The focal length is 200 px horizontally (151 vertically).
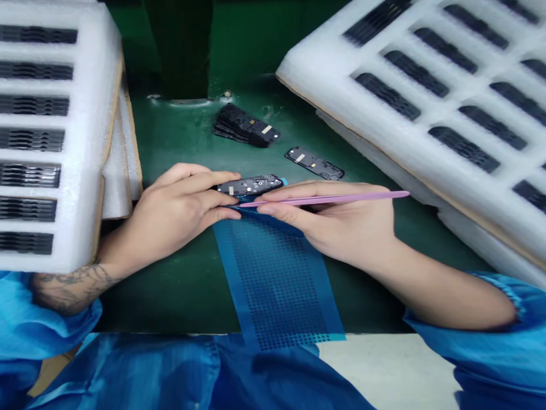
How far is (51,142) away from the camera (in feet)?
0.34

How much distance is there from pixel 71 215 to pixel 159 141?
0.473 ft

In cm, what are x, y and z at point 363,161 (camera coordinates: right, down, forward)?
(9.3, -6.4, 28.3)

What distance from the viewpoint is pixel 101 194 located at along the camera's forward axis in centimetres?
13.3

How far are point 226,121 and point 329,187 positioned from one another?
136 mm

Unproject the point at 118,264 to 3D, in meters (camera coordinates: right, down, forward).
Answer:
(-0.128, 0.069, 0.143)

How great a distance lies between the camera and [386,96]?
8.74 inches

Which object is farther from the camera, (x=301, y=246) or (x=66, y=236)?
(x=301, y=246)

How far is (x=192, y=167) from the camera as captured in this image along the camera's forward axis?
0.19 metres

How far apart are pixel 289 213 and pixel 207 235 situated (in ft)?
0.32

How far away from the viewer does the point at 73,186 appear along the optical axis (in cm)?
10.4

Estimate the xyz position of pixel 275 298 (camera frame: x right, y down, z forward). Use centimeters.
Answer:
(0.2, 14.1, 25.0)

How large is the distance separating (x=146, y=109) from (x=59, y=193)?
164mm

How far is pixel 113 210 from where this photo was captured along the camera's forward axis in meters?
0.14

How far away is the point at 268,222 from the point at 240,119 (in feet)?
0.49

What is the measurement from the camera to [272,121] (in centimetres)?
24.7

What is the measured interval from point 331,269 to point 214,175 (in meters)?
0.19

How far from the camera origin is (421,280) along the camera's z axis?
0.22m

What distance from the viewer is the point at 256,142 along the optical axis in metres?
0.24
